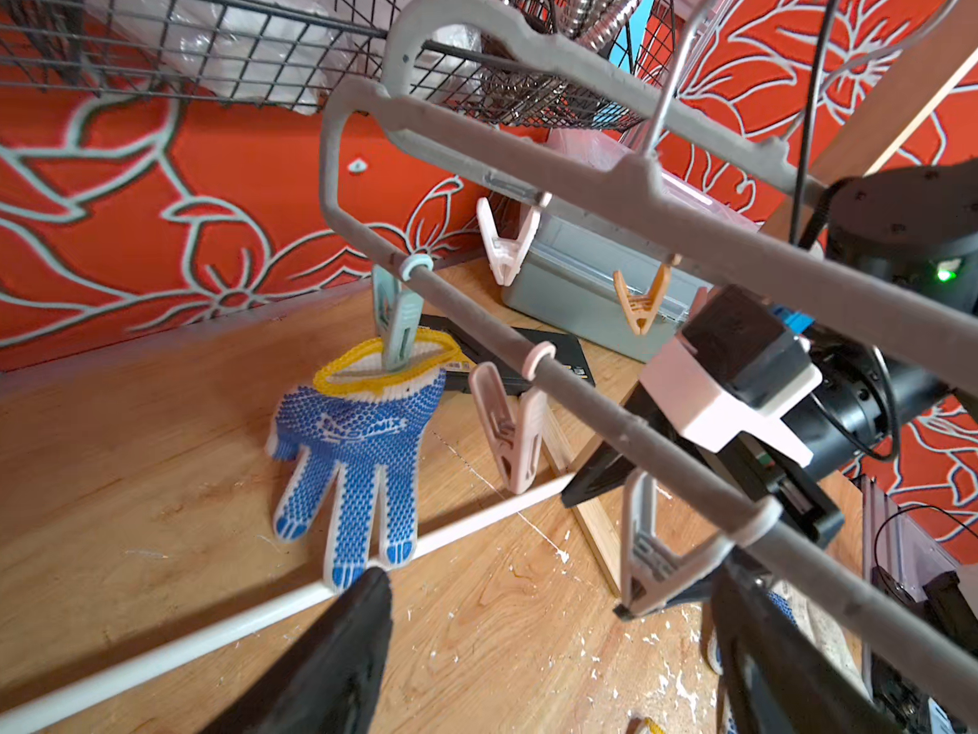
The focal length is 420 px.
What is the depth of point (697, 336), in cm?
14.4
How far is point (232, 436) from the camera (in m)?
0.34
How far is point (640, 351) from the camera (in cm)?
65.3
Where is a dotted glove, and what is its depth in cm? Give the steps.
Position in the image: (358, 439)
Edges: (270, 430), (417, 470)
Span in the image = √((417 - 270)² + (470 - 430)²) = 152 px
True span ≈ 10.8 cm
Distance = focal length · true span / span in the image = 420 · 10.8 / 152 = 29.8 cm
